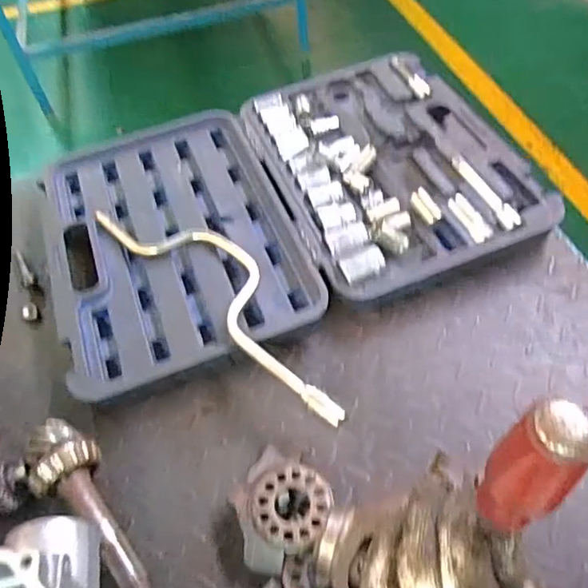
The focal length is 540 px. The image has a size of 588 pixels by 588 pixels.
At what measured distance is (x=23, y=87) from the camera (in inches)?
83.36

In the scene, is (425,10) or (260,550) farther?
(425,10)

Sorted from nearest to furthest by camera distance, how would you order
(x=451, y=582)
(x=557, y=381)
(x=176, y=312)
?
(x=451, y=582) → (x=557, y=381) → (x=176, y=312)

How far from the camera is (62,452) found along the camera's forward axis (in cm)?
47.1

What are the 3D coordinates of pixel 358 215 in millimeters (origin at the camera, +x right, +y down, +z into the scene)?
(75, -92, 634)

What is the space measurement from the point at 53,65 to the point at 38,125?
0.792 ft

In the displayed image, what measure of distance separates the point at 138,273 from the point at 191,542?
0.298m

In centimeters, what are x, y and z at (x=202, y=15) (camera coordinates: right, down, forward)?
(-36.8, -111.9, 219.0)

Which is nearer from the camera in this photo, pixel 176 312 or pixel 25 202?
pixel 176 312

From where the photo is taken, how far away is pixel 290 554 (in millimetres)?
448

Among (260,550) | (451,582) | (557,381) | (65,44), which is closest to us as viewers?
(451,582)

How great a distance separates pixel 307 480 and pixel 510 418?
0.663ft

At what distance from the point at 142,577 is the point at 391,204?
45.1 cm

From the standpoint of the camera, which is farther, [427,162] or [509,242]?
[427,162]

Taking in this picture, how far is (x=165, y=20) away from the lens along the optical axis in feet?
7.164

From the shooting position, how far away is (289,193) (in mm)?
663

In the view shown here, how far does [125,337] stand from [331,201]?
27.8 cm

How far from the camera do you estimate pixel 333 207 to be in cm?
63.6

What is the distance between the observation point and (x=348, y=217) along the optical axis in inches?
24.88

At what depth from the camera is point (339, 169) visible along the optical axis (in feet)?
2.222

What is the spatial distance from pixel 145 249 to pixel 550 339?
450 millimetres

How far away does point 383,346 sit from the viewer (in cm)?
56.1

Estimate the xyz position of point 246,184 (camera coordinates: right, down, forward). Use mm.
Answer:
(-61, -140, 701)
